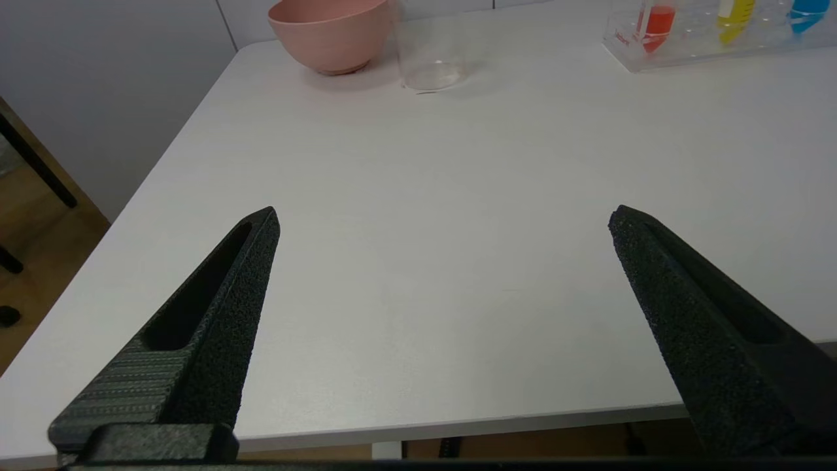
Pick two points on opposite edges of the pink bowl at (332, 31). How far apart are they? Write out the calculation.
Real span ≈ 12.4 cm
Edges: (277, 37), (386, 37)
Span in pixels = 386 - 277 = 109 px
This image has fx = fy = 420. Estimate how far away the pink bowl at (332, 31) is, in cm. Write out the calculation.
Distance = focal length · real span / span in pixels = 420 · 12.4 / 109 = 47.8 cm
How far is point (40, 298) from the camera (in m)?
1.44
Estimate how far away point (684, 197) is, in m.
0.30
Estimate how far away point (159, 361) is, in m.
0.07
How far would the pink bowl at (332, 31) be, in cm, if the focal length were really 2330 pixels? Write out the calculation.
Distance = focal length · real span / span in pixels = 2330 · 12.4 / 109 = 265.1 cm
